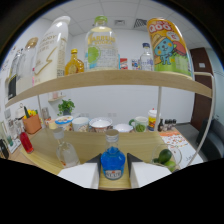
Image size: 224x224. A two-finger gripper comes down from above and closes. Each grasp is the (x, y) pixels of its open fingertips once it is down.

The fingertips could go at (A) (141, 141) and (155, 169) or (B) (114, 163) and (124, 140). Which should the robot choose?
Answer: B

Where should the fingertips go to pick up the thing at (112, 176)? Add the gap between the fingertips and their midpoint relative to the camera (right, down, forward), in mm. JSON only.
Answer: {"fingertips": [[95, 155], [129, 145]], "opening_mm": 55, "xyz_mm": [2, 55, 118]}

